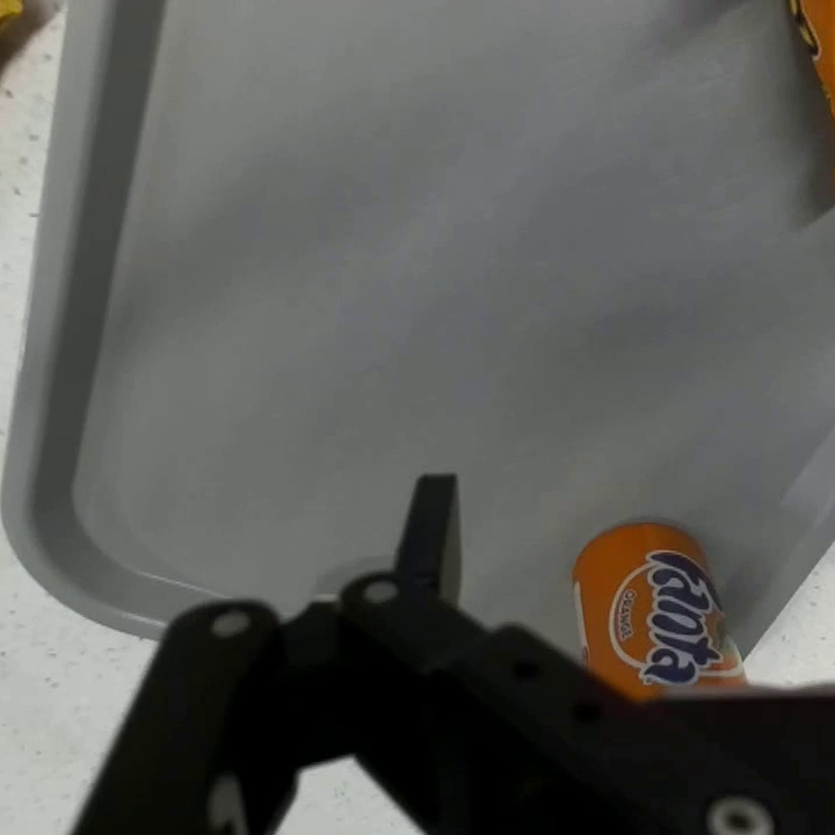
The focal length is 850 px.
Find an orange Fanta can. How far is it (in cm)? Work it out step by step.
Position in the image: (652, 622)
Opposite edges: (579, 622), (719, 599)
Span in the image = √((719 - 579)² + (622 - 599)²) = 142 px
Actual span ≈ 5.2 cm
Depth = focal length · actual span / span in the image = 850 · 5.2 / 142 = 31.1 cm
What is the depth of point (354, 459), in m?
0.330
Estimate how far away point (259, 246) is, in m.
0.286
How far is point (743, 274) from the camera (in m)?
0.297
